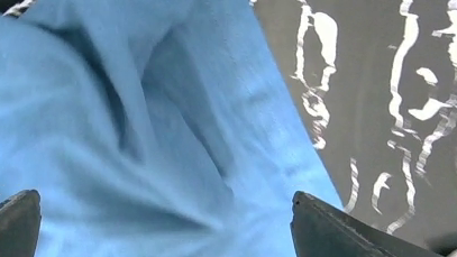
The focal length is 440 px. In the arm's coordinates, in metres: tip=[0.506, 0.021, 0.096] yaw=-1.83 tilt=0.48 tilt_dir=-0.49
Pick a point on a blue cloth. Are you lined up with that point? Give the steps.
Blue cloth: pixel (133, 101)
Where the gripper would land: (148, 131)
Offset right in the picture ≈ -0.006 m
Offset up in the picture ≈ 0.019 m
Picture right, in the arm's axes = (cos(yaw), sin(yaw)) = (cos(-1.83), sin(-1.83)) = (-0.256, -0.967)
Picture up, in the arm's axes = (-sin(yaw), cos(yaw)) = (0.967, -0.256)
Move = offset right · picture right + offset up · picture up = -0.006 · (-0.256, -0.967) + 0.019 · (0.967, -0.256) = (0.020, 0.001) m
New position = tip + move = (0.506, 0.021) + (0.020, 0.001) = (0.526, 0.022) m
Length of the move = √(0.020² + 0.001²) = 0.02002 m
Lined up (within 0.02 m)? 0.02002 ≥ 0.02, so no
